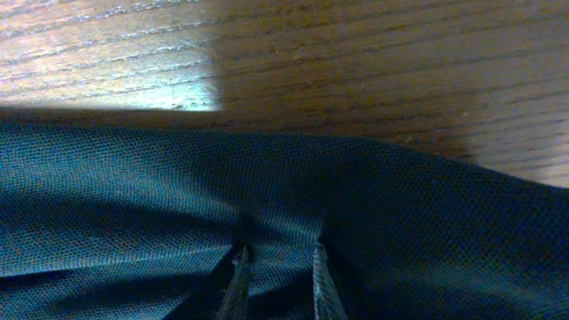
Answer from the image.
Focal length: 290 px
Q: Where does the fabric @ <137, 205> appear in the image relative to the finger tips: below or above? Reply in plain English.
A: The fabric @ <137, 205> appears above the finger tips in the image.
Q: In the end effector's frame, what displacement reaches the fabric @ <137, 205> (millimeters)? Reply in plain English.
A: The hand-frame displacement from the fingertips to the fabric @ <137, 205> is 44 millimetres to the left, 21 millimetres up and 2 millimetres forward.
